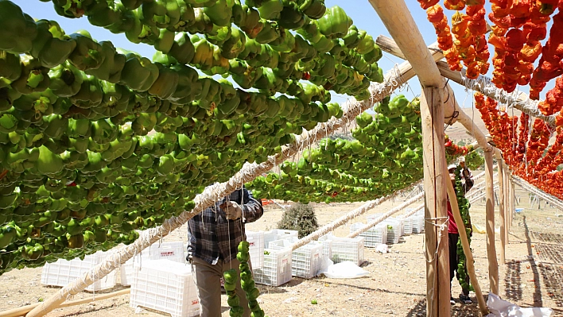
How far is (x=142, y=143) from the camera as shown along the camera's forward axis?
6.68ft

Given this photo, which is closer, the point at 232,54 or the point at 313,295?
the point at 232,54

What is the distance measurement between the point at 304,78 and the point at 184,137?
0.69 metres

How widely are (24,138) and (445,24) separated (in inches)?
80.1

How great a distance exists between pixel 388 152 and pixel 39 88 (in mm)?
4294

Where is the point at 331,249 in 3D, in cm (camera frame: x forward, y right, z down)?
(1058, 125, 229)

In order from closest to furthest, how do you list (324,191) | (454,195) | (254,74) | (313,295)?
(254,74)
(454,195)
(324,191)
(313,295)

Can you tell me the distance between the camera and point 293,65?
1.84m

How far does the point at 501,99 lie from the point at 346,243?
754 centimetres

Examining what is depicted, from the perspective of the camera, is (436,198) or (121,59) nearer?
(121,59)

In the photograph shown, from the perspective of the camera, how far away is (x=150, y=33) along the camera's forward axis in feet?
4.24

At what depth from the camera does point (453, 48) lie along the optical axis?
2.39m

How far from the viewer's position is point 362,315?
7016 millimetres

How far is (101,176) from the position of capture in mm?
2109

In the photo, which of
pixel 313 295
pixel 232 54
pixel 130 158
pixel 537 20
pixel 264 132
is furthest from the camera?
pixel 313 295

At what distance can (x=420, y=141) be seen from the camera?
4.92m

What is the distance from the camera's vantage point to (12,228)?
252 cm

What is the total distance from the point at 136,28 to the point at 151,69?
0.13 metres

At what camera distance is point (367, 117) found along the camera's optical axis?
3.61 metres

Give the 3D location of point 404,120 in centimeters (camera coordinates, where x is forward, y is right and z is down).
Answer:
(380, 111, -35)

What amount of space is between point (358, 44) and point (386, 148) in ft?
9.77

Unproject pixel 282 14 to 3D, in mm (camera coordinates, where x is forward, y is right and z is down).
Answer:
(1458, 4, -501)

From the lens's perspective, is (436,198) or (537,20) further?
(436,198)
